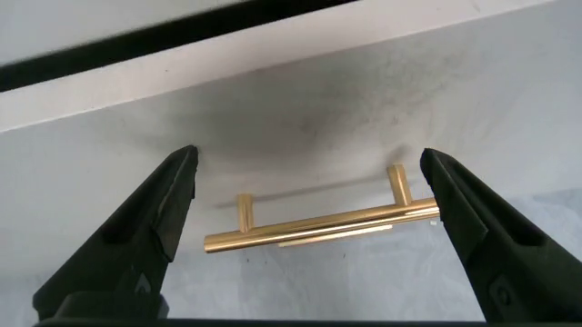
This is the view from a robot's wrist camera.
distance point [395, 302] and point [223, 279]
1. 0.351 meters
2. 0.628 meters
1
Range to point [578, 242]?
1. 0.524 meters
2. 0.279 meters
1
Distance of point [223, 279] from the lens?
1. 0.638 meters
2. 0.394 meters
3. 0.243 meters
1
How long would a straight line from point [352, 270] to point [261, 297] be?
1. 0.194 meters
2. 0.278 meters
1
